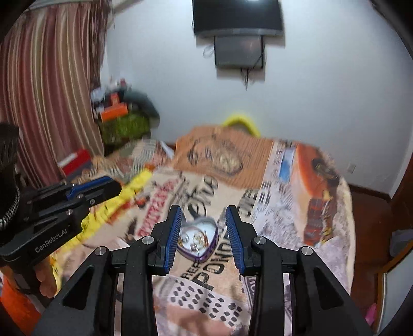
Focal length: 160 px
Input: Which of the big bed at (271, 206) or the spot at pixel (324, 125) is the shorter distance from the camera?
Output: The big bed at (271, 206).
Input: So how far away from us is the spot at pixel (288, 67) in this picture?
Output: 92.0 centimetres.
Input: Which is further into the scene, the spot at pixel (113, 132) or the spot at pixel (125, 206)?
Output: The spot at pixel (113, 132).
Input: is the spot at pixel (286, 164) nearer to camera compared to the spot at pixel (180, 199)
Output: No.
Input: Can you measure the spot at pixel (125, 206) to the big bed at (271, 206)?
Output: 42.6 centimetres.
